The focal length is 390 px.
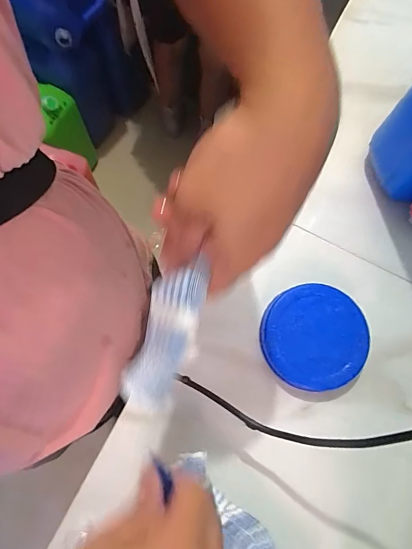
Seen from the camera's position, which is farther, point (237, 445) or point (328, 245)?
point (328, 245)

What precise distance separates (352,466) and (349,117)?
44.5 cm

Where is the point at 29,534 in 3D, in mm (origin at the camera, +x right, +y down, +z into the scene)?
(-479, 705, 1045)

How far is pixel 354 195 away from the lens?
1.709 ft

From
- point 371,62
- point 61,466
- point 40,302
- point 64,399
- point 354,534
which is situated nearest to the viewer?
point 40,302

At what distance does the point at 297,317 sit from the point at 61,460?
109.9 centimetres

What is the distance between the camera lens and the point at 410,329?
46.3 cm

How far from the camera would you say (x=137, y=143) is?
4.870 feet

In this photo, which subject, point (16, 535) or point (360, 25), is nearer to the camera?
point (360, 25)

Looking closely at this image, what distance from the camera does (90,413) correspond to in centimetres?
39.1

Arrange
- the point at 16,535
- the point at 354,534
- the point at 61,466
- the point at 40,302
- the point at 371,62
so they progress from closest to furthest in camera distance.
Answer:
1. the point at 40,302
2. the point at 354,534
3. the point at 371,62
4. the point at 16,535
5. the point at 61,466

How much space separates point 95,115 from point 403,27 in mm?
1181

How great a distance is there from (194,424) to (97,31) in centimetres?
116.8

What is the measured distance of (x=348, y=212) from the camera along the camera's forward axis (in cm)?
51.6

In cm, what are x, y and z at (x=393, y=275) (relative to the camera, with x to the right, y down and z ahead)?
(23.2, 0.2, 48.0)

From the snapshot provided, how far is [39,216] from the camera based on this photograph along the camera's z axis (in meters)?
0.284

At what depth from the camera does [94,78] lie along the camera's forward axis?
133.9 cm

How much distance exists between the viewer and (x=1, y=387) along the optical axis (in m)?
0.277

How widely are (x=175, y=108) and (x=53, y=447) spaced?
46.99 inches

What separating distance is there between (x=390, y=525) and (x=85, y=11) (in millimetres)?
1239

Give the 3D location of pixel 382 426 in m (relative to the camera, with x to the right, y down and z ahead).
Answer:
(0.197, 0.170, 0.432)

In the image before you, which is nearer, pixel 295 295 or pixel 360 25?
pixel 295 295

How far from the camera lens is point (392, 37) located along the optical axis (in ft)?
1.916
